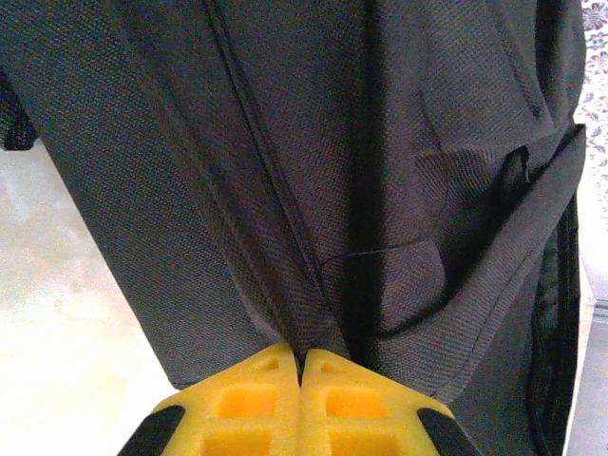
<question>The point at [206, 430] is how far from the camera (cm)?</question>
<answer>5.8 cm</answer>
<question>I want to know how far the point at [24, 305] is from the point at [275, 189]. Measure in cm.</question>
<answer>11.4 cm</answer>
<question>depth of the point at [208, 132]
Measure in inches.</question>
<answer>3.3 in</answer>
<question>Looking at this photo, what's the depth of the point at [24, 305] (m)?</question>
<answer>0.138 m</answer>
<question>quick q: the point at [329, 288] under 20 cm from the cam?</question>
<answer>yes</answer>
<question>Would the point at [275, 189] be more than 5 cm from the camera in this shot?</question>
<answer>yes</answer>
